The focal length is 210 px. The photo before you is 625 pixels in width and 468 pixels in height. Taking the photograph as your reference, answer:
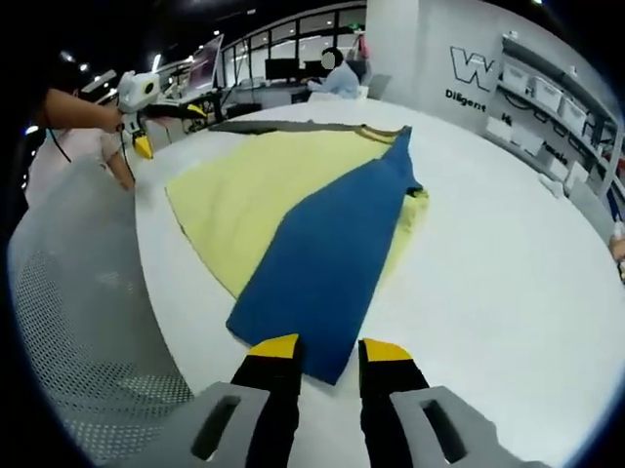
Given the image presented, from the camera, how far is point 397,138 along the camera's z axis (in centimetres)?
31.7

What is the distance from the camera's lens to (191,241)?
0.183 meters

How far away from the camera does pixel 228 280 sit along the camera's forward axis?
0.155m

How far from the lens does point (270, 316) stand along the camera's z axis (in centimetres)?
13.2

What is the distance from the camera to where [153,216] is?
216 mm

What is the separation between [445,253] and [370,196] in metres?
0.098

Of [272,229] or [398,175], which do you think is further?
[398,175]

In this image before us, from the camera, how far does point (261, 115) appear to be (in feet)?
1.876

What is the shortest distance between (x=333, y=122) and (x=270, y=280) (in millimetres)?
487

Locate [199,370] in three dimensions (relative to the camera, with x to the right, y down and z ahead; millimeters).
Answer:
(-86, 87, 103)

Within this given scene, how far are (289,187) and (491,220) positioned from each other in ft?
0.933

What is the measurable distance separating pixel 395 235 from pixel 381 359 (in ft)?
0.438

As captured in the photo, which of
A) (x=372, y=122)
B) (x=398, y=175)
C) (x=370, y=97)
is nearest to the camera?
(x=398, y=175)

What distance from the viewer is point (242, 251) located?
0.175m

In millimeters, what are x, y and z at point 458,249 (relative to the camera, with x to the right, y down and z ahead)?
(141, 5, 184)

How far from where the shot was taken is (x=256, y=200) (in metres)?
0.225

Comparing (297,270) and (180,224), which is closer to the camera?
(297,270)
